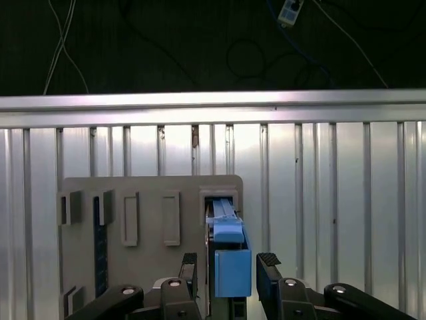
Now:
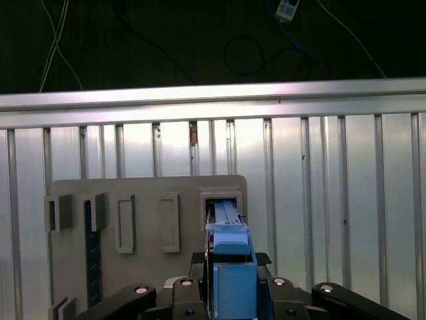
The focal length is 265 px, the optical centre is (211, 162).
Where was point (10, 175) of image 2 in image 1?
[25, 171]
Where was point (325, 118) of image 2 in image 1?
[318, 124]
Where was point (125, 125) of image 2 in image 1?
[132, 127]
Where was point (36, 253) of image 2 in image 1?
[47, 244]
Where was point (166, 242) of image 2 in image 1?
[168, 236]
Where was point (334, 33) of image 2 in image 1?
[335, 39]
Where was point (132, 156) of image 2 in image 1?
[138, 156]
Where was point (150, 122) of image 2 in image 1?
[156, 125]
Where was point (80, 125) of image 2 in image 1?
[90, 126]
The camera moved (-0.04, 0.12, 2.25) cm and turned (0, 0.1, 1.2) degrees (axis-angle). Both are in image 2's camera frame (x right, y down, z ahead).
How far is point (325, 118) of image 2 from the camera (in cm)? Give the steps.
Match in image 1: (318, 124)
Lens distortion: small
Corrected for the turn = (318, 124) rotated by (0, -0.1, -1.2) degrees = (317, 122)
Disparity in x = 317 - 325 = -8 px, too small to triangulate
Estimated depth ≈ 28.4 cm
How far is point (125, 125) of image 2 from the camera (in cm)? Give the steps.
Match in image 1: (132, 127)
Lens distortion: small
Corrected for the turn = (132, 127) rotated by (0, -0.1, -1.2) degrees = (131, 129)
Disparity in x = 131 - 125 = 6 px, too small to triangulate
Estimated depth ≈ 28.6 cm
